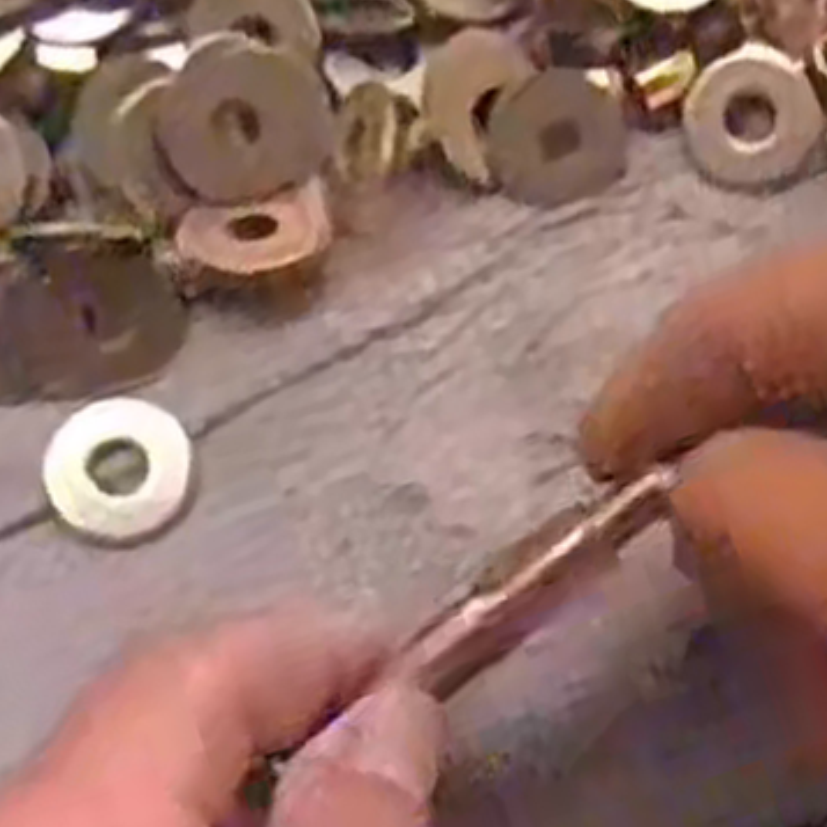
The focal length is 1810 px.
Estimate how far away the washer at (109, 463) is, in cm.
26.2
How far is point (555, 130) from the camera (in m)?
0.282
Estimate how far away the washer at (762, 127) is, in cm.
28.8
